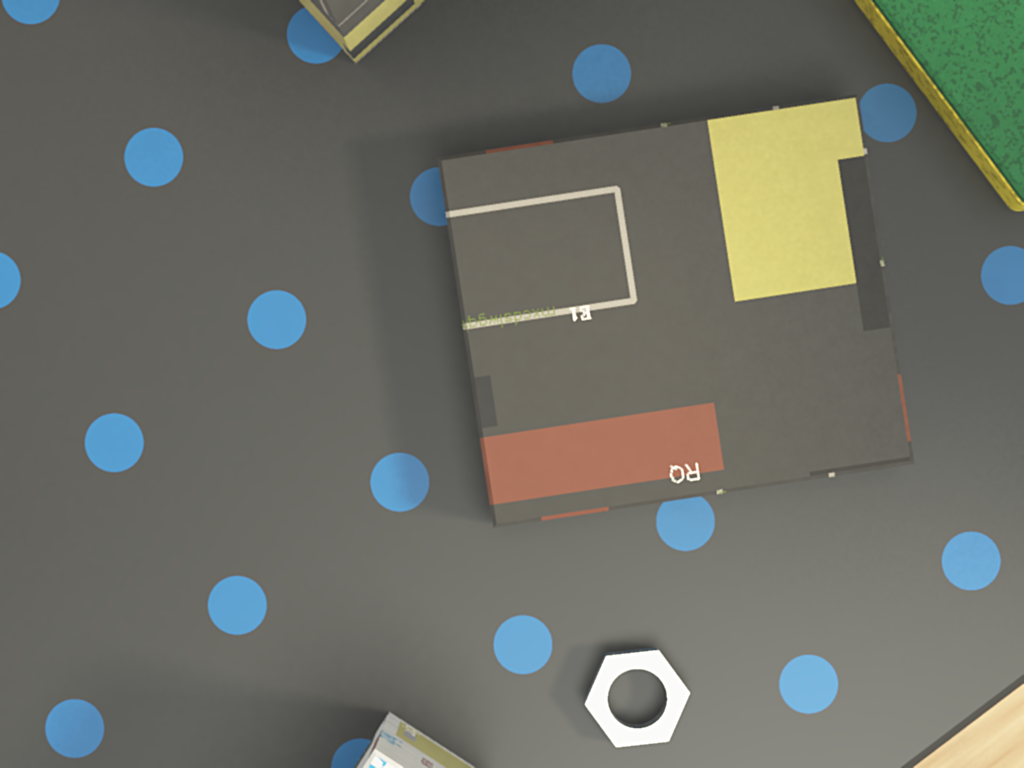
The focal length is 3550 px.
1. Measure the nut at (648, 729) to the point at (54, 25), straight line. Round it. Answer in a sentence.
It's about 8 inches.
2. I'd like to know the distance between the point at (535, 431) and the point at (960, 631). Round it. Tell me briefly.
~4 inches
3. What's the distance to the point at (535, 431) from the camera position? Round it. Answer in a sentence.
It's roughly 29 inches from the lens.
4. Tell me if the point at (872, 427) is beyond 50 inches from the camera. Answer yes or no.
no
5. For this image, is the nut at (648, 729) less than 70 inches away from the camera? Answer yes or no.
yes
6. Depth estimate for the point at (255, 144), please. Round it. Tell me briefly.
About 30 inches from the camera.
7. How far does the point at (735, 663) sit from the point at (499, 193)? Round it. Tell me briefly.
Somewhere around 5 inches.
